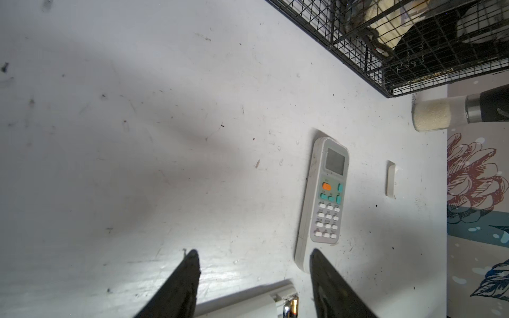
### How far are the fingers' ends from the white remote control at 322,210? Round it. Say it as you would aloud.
twelve centimetres

